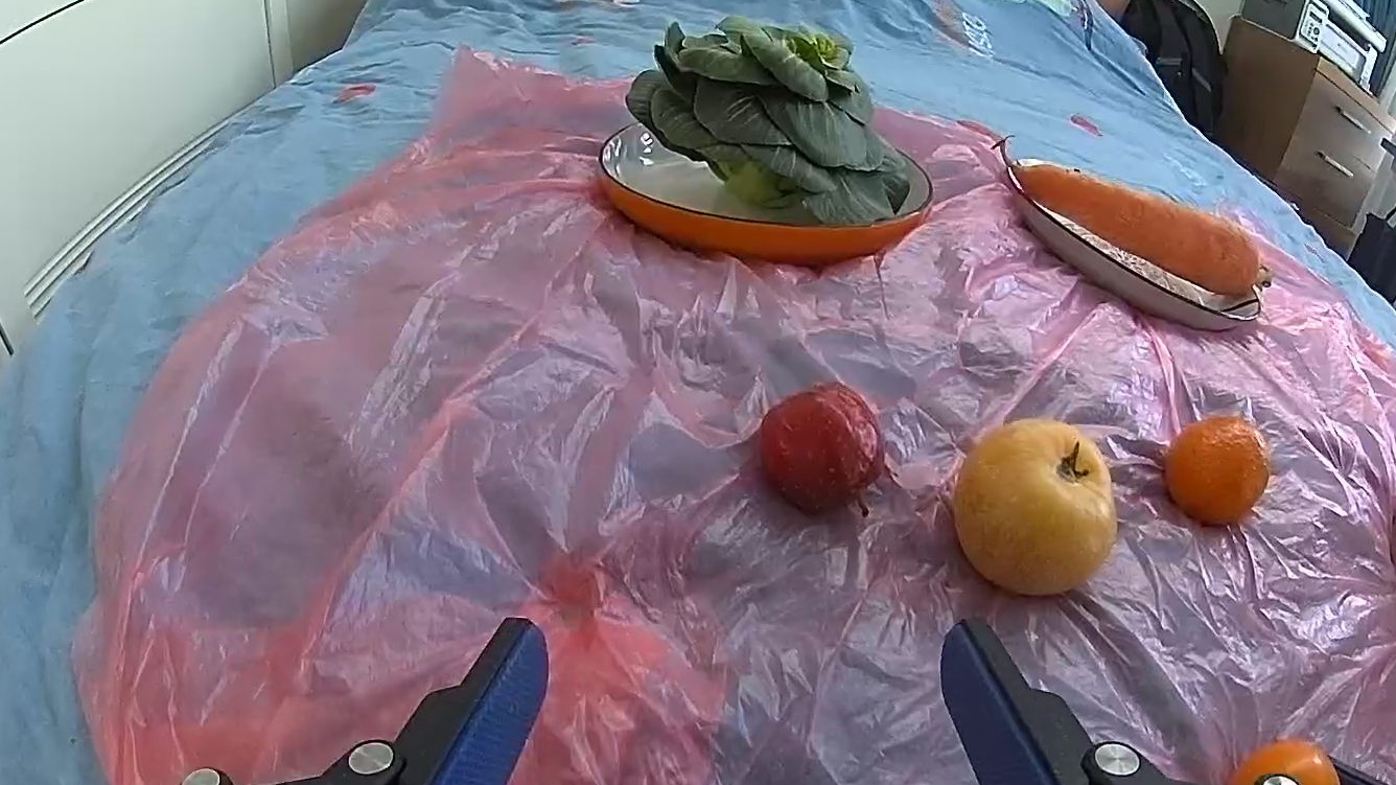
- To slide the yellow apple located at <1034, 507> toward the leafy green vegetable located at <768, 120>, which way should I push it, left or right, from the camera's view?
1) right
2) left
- 2
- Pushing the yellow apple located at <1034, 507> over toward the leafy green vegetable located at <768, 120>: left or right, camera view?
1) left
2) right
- 1
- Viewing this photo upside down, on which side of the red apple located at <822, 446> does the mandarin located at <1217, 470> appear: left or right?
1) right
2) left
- 2
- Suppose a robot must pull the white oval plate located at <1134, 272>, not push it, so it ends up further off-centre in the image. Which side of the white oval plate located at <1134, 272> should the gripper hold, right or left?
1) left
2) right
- 2
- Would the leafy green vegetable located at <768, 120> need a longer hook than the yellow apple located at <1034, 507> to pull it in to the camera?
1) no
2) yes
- 2
